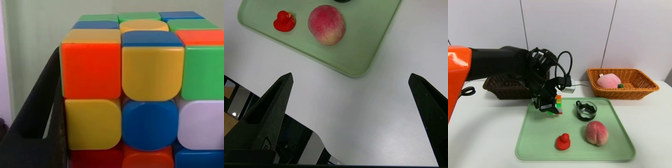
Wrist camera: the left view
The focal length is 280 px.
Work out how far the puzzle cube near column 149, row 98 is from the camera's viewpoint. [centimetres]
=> Maybe 9.9 centimetres.
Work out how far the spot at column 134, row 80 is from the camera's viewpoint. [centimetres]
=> Maybe 9.7 centimetres.
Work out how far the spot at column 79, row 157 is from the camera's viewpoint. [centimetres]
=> Maybe 11.1 centimetres.
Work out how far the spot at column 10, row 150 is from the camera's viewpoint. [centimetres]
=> Maybe 8.0 centimetres.
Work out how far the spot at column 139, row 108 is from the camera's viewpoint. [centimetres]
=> Maybe 10.0 centimetres.
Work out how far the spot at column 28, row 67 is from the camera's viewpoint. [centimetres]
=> Maybe 20.3 centimetres.
